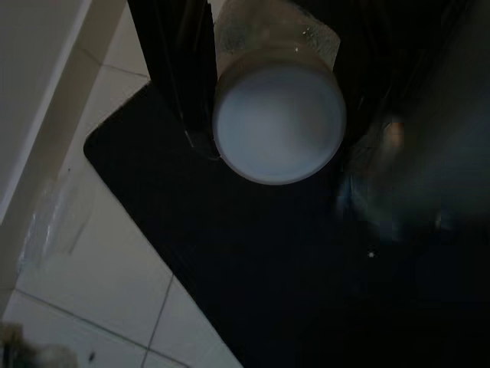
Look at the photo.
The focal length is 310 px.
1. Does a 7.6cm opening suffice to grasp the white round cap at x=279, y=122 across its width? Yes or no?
yes
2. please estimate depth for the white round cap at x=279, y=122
From the viewpoint of this photo, the white round cap at x=279, y=122 is 0.077m away.
